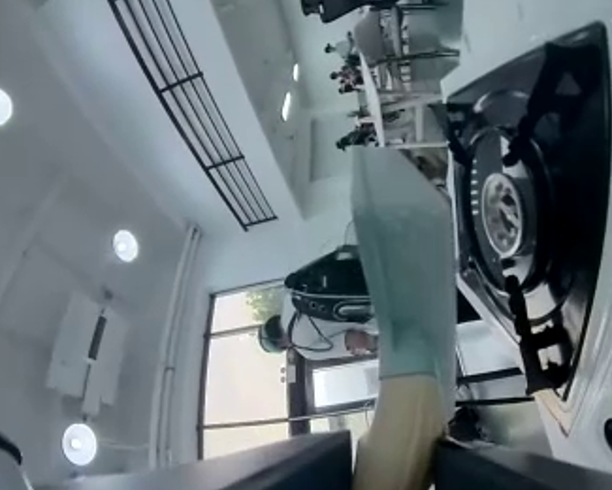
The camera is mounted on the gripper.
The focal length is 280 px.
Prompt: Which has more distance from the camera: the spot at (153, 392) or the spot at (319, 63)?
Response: The spot at (319, 63)

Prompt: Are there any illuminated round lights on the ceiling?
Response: Yes, there are.

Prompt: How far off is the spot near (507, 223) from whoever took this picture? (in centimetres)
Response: About 18.7 centimeters

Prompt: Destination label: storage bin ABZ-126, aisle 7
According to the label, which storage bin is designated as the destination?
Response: The designated storage bin is ABZ-126.

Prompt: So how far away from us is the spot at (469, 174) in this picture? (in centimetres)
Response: About 24.3 centimeters

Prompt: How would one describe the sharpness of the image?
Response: Somewhat soft and slightly blurry

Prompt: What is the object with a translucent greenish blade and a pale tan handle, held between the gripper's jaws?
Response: A spatula or scraper

